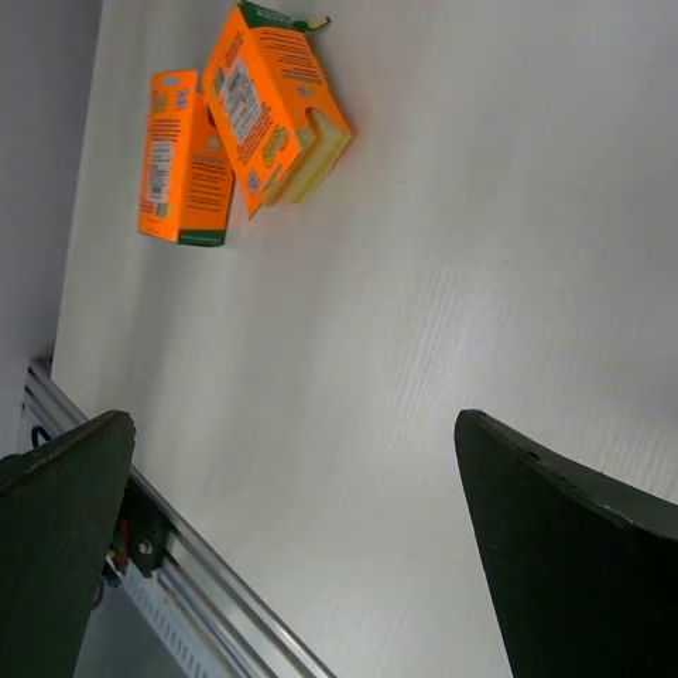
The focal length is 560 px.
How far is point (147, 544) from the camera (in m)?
0.537
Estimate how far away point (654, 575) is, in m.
0.067
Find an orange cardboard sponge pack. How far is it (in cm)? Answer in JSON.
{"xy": [187, 177], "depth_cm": 42.6}
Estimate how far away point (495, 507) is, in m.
0.120
